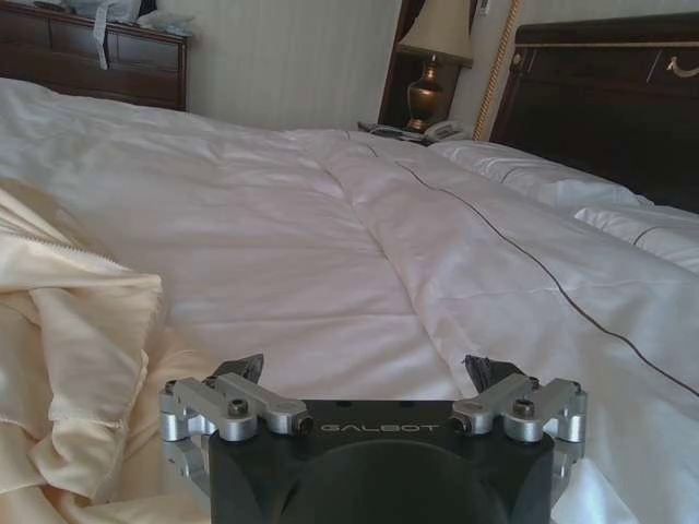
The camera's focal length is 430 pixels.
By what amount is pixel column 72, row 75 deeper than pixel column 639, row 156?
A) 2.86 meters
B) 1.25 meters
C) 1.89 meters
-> B) 1.25 meters
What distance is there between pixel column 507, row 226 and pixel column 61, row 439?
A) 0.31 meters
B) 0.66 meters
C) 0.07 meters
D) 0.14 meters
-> B) 0.66 meters
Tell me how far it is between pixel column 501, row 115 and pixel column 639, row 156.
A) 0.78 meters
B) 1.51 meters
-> A) 0.78 meters
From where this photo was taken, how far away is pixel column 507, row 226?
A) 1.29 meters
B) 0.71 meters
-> B) 0.71 meters
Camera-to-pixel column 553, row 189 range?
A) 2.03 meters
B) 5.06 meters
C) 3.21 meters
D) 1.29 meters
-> D) 1.29 meters
